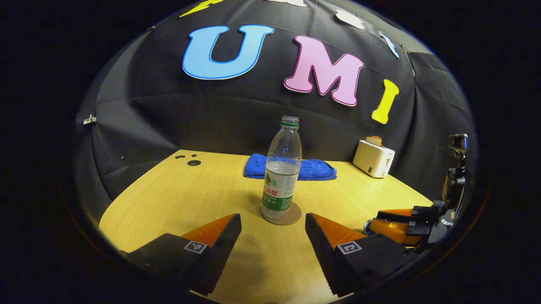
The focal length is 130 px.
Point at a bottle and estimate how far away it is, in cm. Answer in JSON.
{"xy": [284, 156], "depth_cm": 20.9}
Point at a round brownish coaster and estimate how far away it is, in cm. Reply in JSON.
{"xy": [292, 216], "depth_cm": 26.4}
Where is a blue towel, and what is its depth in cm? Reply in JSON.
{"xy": [316, 170], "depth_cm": 48.0}
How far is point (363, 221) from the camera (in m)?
0.241
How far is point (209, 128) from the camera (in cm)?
46.3
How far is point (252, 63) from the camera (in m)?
0.355
